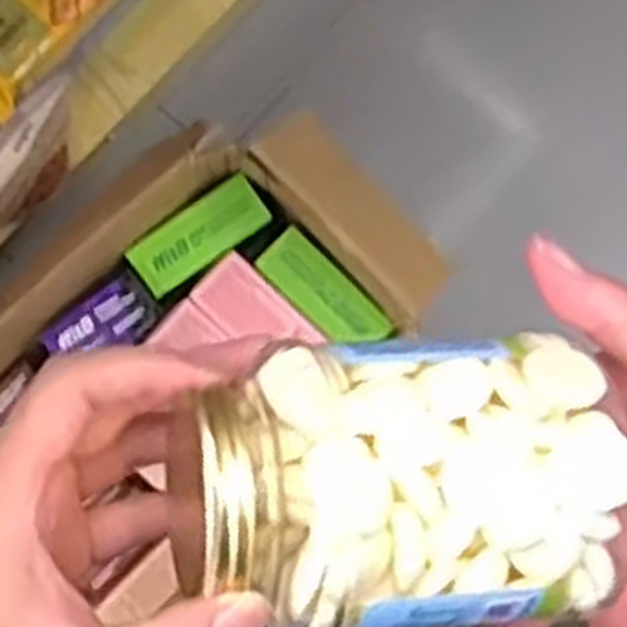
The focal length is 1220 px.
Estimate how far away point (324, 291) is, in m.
1.140
